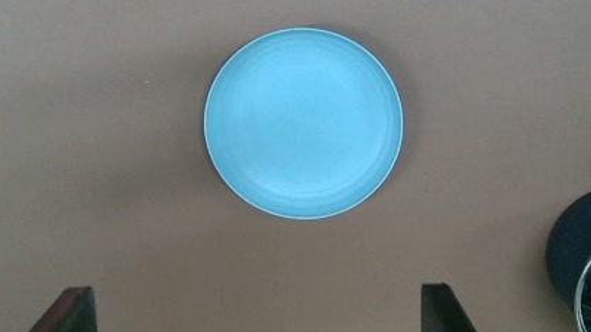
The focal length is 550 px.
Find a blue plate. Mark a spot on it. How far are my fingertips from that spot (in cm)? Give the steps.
Where the fingertips would meet: at (261, 292), depth ≈ 16.4 cm
Blue plate: at (301, 107), depth ≈ 57.0 cm
Ahead = object depth - fingertip depth = 57.0 - 16.4 = 40.6 cm
Right of the fingertips ≈ 1.5 cm
Down from the fingertips ≈ -4.4 cm
Distance = sqrt(ahead^2 + right^2 + down^2) = sqrt(40.6^2 + 1.5^2 + (-4.4)^2) = 40.9 cm
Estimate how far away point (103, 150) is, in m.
0.593
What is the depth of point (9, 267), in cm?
62.7
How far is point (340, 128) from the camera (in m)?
0.573
